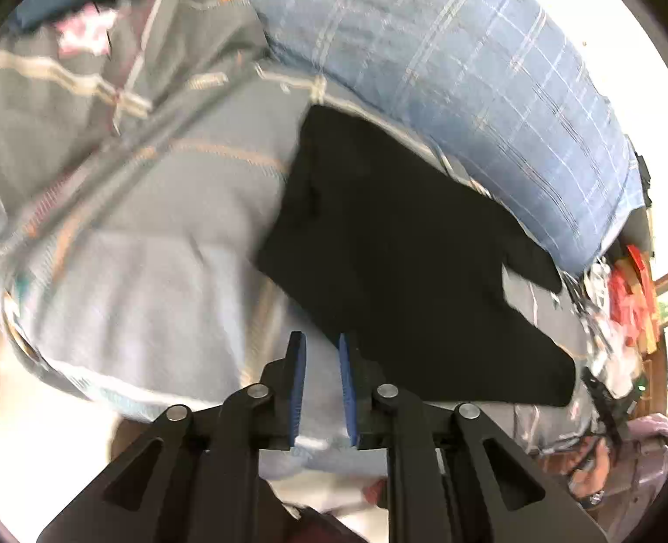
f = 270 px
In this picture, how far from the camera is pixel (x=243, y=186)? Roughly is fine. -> 0.20 m.
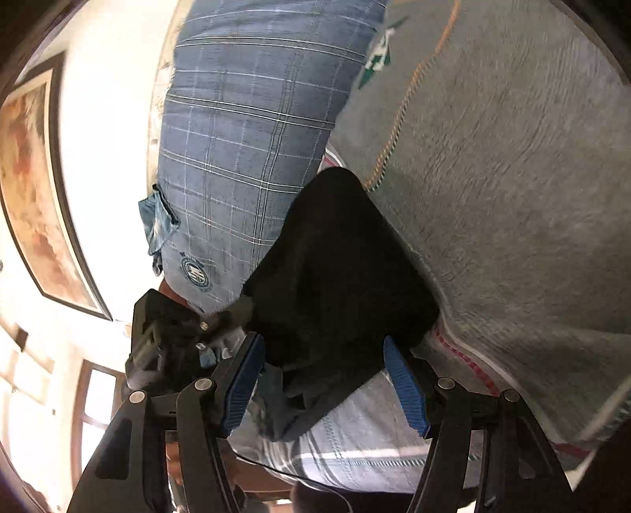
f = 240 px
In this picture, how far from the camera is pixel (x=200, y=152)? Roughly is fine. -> 0.47 m.
